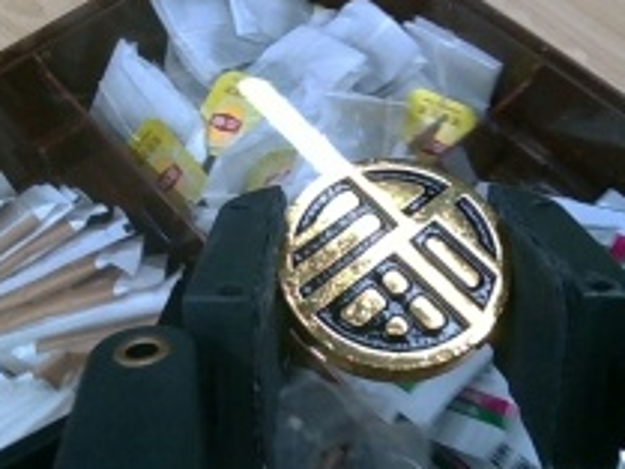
The surface at (527, 246) appears at a camera distance of 3.3 inches.
In terms of distance to the camera, between the surface at (37, 132) and the surface at (234, 159) the larger belongs to the surface at (37, 132).
With the surface at (530, 371) set to zero depth, the surface at (13, 192) sits at 5.4 inches.
